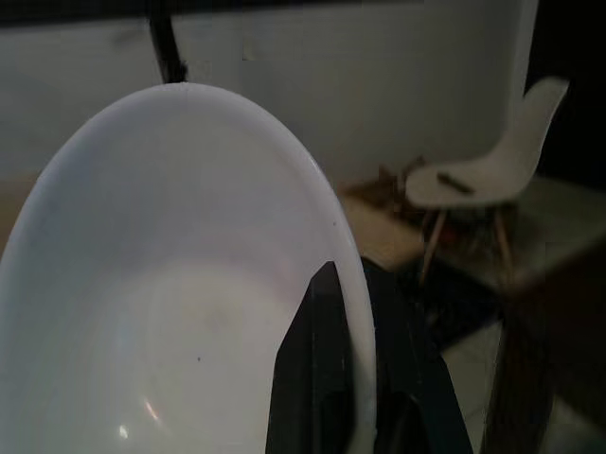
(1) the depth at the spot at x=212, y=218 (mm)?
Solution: 127 mm
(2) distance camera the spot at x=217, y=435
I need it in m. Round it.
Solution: 0.12 m
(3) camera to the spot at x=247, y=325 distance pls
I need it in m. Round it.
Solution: 0.12 m
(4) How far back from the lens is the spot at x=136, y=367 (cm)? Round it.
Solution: 13 cm
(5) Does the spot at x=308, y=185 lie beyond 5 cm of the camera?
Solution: yep
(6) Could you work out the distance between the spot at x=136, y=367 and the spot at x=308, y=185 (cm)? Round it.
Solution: 10 cm
